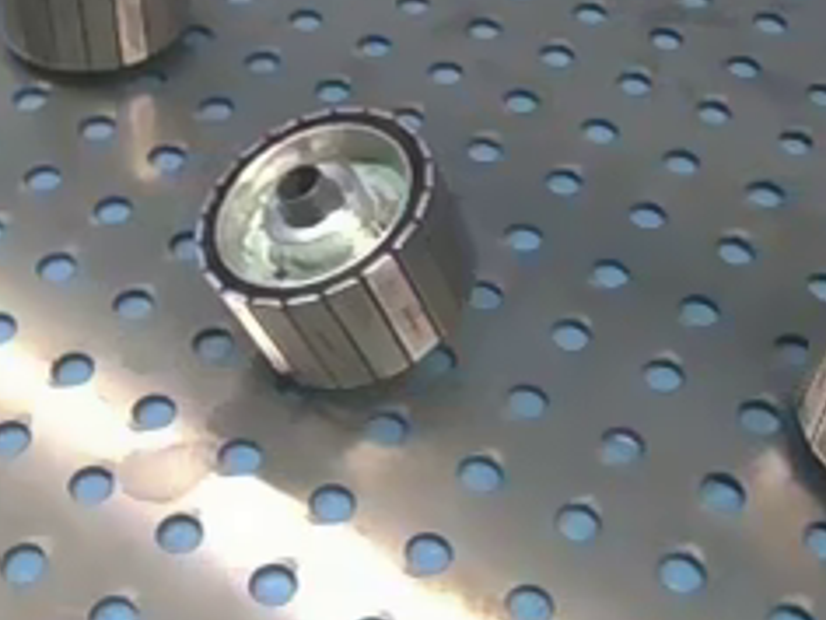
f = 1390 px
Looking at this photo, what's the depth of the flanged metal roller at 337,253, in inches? 8.5
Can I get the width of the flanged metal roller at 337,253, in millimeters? 38
